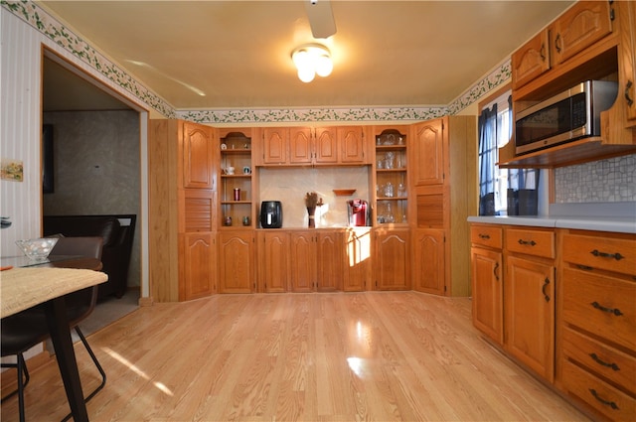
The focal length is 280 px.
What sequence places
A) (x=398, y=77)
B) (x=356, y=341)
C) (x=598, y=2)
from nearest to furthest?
(x=598, y=2), (x=356, y=341), (x=398, y=77)

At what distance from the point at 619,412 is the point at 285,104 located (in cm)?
397

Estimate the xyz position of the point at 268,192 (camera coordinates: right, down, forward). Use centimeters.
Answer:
(-71, -27, 407)

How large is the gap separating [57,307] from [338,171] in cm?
339

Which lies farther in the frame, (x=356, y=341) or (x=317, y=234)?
(x=317, y=234)

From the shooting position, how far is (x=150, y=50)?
262 cm

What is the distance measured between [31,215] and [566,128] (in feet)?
11.4

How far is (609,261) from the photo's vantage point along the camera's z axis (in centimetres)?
119

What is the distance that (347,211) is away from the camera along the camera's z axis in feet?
13.4

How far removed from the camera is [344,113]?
159 inches

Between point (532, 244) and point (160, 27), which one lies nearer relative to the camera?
point (532, 244)

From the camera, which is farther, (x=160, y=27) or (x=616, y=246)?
(x=160, y=27)

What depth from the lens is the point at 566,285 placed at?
1396 mm

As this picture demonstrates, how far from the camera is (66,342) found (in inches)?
43.0

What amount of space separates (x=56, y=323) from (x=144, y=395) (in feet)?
2.60

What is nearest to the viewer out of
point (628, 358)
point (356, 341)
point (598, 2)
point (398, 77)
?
point (628, 358)

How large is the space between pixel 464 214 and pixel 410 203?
2.11 feet

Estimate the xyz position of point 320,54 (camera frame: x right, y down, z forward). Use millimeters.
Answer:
(23, -1452, 2598)

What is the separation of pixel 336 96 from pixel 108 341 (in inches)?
138

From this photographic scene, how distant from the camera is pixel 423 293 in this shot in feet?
11.5

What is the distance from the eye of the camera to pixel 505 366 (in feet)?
5.90

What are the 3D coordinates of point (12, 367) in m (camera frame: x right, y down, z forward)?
(-1.70, 0.87, 1.56)

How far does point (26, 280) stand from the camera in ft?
2.97
